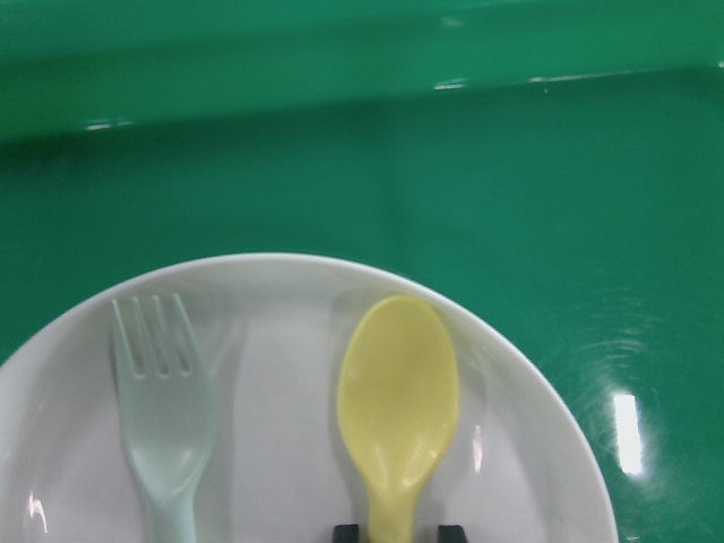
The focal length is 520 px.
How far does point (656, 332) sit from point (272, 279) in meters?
0.118

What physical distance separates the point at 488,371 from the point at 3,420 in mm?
131

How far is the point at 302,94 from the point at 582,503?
13.8 centimetres

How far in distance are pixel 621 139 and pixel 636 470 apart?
0.102 meters

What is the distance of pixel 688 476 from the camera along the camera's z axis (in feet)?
0.537

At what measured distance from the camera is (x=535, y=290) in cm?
15.9

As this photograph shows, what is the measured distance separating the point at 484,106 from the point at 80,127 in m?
0.117

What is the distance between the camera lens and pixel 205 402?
0.483 feet

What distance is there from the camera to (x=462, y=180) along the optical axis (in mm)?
157

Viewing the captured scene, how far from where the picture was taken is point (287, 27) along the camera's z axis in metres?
0.122

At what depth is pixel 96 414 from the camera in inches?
5.89

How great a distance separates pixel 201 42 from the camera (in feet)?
0.407

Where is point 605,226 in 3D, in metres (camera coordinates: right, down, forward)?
(0.074, -0.014, 0.159)

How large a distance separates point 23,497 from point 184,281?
0.080 metres

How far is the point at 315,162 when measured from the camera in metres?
0.155

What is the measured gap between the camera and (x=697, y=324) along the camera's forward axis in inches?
6.35

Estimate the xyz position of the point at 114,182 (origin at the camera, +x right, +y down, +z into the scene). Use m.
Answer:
(-0.072, -0.027, 0.153)

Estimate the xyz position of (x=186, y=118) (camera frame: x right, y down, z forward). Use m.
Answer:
(-0.051, -0.045, 0.151)
